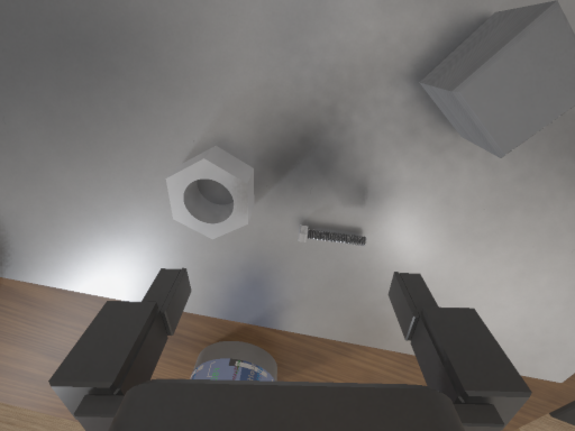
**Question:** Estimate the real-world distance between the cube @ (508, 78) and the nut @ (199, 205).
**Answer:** approximately 140 mm

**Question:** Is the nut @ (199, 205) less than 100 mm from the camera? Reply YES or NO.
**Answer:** NO

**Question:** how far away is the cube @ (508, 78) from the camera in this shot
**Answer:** approximately 94 mm

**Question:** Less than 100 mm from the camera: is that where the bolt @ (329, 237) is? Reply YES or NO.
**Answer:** NO

